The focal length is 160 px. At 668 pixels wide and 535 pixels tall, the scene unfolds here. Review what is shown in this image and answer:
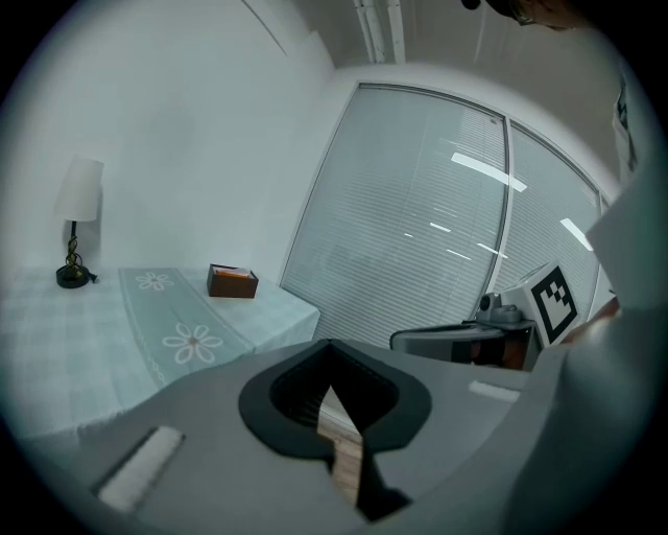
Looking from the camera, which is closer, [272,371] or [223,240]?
[272,371]

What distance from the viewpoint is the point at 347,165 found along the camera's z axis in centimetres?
83.0

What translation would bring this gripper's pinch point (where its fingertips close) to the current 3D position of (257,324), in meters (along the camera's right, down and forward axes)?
(-0.275, 0.150, 0.392)

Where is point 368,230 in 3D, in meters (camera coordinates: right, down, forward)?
(0.182, -0.186, 0.790)

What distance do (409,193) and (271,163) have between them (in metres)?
0.844

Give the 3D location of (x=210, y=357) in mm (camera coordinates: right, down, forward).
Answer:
(-297, 221, 290)

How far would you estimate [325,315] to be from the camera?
85.8 centimetres

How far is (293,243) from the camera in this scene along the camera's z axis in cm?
92.4

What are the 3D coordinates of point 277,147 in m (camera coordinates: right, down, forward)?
(-0.360, -0.756, 0.833)

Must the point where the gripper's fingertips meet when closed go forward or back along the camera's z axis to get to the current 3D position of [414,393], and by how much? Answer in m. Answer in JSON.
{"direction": "back", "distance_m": 0.066}

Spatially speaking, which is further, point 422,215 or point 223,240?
point 223,240

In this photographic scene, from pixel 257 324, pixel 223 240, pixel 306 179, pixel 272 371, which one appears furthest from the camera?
pixel 306 179

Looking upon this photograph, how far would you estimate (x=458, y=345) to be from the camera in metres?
0.101

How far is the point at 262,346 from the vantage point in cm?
43.0

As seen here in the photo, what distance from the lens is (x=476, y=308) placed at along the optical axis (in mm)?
611

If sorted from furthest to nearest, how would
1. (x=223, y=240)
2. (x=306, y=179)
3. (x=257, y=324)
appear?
(x=306, y=179) > (x=223, y=240) > (x=257, y=324)

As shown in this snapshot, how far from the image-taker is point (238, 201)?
2.530ft

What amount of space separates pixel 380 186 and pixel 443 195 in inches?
13.06

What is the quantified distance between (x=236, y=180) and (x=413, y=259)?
100.8 cm

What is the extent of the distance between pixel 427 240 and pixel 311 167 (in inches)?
31.19

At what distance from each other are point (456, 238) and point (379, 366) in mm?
848

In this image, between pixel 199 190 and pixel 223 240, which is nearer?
pixel 199 190

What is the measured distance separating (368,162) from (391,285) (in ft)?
2.277

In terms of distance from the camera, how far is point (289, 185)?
3.024ft

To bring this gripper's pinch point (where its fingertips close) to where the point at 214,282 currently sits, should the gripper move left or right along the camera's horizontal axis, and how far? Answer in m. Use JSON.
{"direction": "left", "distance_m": 0.464}

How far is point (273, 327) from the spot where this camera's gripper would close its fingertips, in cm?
50.4

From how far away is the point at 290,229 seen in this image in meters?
0.916
